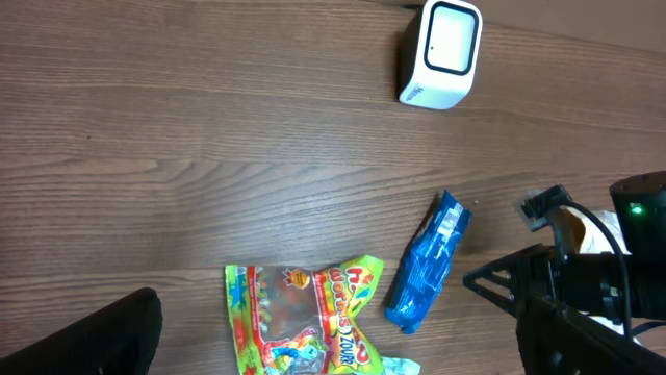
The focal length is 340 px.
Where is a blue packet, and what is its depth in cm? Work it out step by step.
Pixel: (427, 273)
Endpoints: (398, 325), (454, 198)
Apparent span = sqrt((454 - 398)^2 + (325 - 198)^2) = 139 px
Actual span: about 17.6 cm
Distance = focal length * actual span / apparent span = 340 * 17.6 / 139 = 43.1 cm
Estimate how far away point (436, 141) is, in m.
0.494
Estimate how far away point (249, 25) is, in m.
0.444
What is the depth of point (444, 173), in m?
0.489
